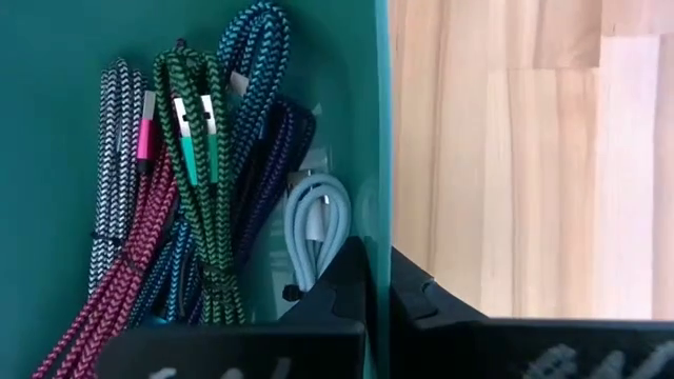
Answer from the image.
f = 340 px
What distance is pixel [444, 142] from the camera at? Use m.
approx. 0.148 meters

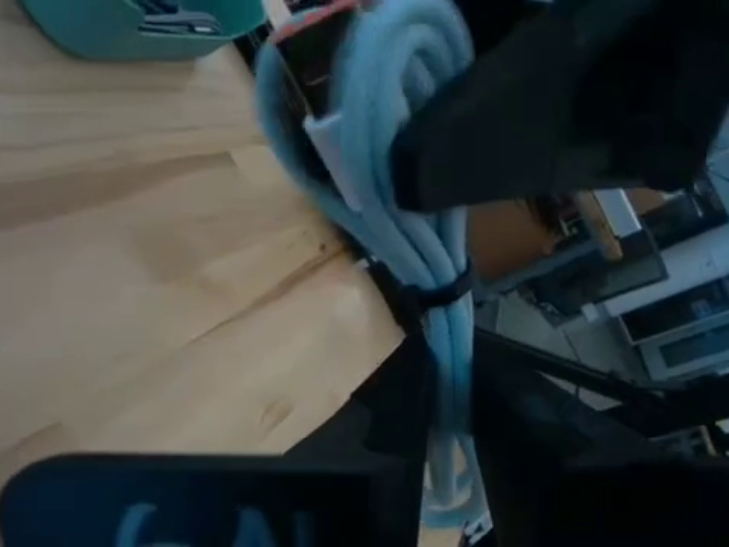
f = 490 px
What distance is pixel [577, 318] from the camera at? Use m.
approx. 2.921 meters

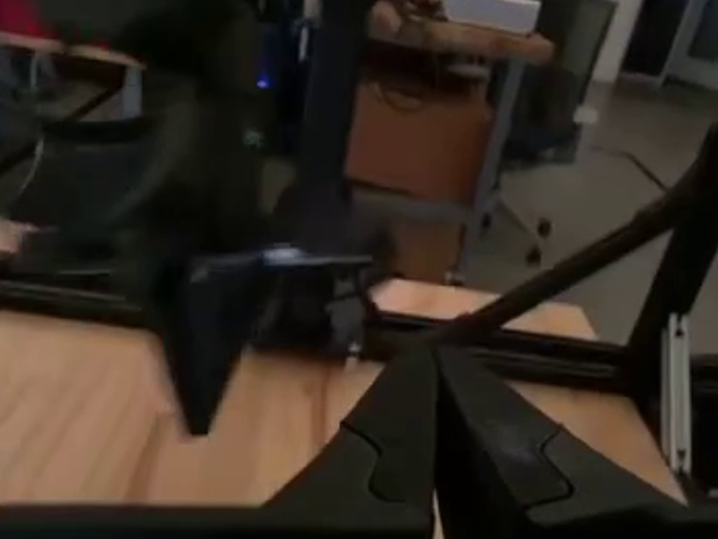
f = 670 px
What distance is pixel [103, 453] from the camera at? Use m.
approx. 0.529 meters

